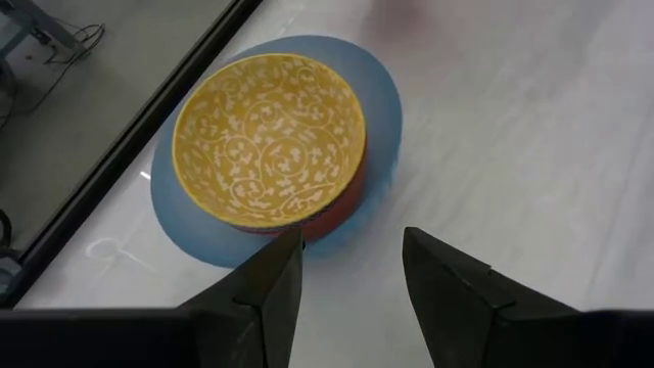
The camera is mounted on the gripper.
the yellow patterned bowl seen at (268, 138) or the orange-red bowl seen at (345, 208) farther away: The yellow patterned bowl
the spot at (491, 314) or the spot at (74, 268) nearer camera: The spot at (491, 314)
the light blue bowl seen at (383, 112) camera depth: 8 in
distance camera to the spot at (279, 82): 8 in
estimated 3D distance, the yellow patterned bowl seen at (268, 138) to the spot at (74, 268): 9 in
